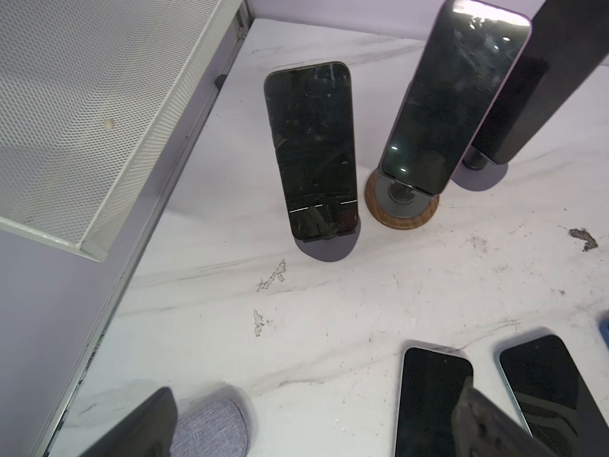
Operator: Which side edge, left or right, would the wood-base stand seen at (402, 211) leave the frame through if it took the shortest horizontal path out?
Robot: Right
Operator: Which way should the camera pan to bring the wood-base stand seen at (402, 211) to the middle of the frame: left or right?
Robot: Right
